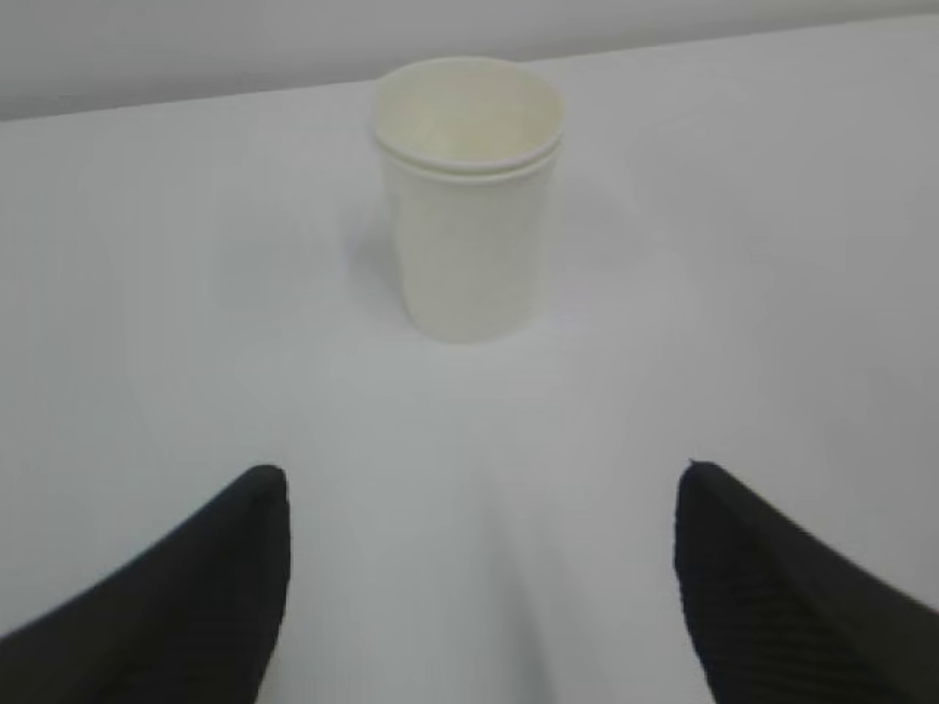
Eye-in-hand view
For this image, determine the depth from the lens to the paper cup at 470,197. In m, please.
That's 0.230 m.
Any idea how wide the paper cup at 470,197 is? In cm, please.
I'd say 5.4 cm.
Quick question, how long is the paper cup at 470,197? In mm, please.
Looks like 107 mm.
